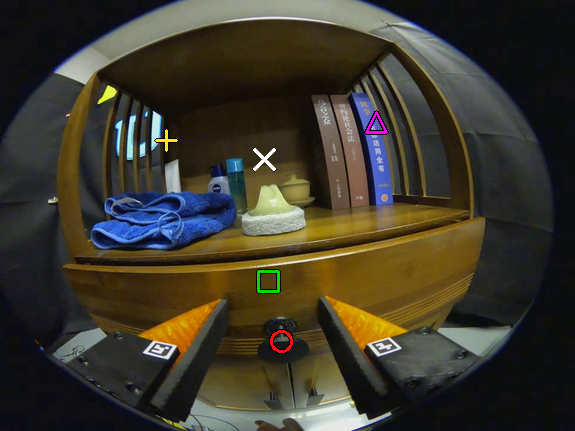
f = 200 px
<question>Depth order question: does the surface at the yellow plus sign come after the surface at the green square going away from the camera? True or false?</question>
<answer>true</answer>
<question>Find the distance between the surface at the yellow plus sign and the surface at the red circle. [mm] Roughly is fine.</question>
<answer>582mm</answer>
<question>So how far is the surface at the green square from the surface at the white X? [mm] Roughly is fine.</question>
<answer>416mm</answer>
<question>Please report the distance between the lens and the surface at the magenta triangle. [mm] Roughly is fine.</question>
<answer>314mm</answer>
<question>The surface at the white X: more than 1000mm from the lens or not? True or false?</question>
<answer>false</answer>
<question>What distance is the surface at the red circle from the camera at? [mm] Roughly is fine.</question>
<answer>97mm</answer>
